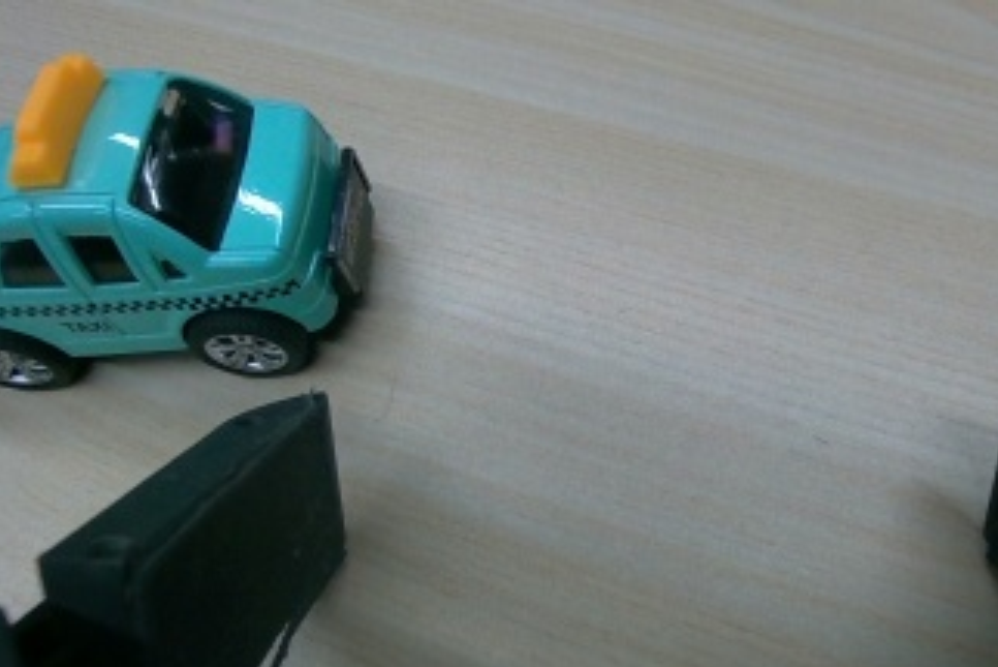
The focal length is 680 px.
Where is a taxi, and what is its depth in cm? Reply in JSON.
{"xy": [144, 228], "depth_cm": 8.4}
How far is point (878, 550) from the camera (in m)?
0.10
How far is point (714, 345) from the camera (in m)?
0.11
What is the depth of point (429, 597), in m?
0.09
